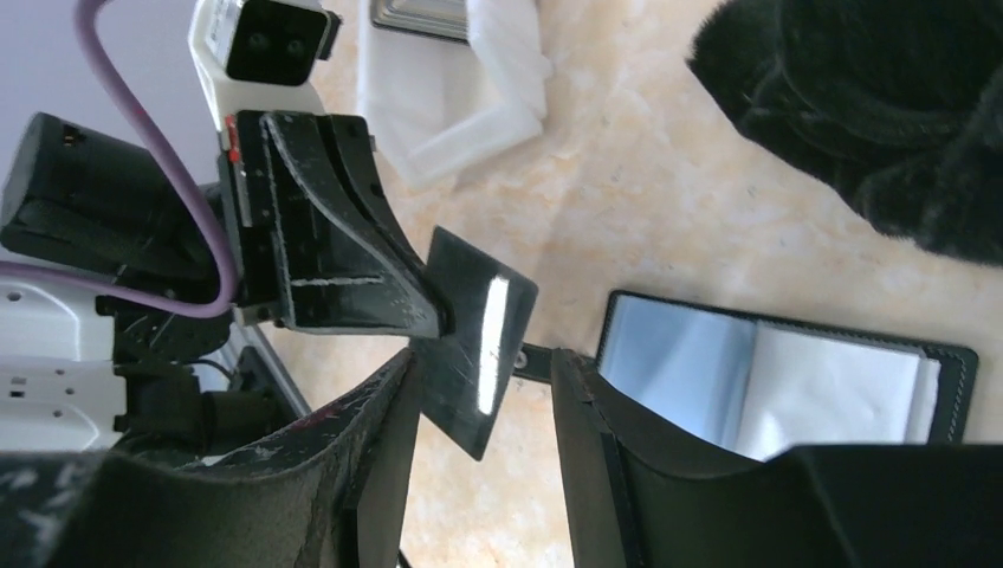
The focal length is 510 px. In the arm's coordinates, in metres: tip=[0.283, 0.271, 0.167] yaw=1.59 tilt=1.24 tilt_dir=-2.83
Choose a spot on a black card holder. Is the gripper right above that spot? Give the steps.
Black card holder: at (959, 360)
Where the gripper would land: (674, 386)
Gap right in the picture ≈ 0.109 m
Gap up in the picture ≈ 0.004 m
Picture right, in the arm's axes = (cos(yaw), sin(yaw)) = (cos(1.59), sin(1.59)) = (-0.019, 1.000)
Picture up, in the arm's axes = (-sin(yaw), cos(yaw)) = (-1.000, -0.019)
Move = gap right * picture right + gap up * picture up = 0.109 * (-0.019, 1.000) + 0.004 * (-1.000, -0.019) = (-0.006, 0.109) m
Target = tip + move = (0.283, 0.271) + (-0.006, 0.109) = (0.277, 0.380) m
Length of the move = sqrt((-0.006)^2 + 0.109^2) = 0.109 m
Lined up (within 0.02 m)? 0.109 >= 0.02, so no
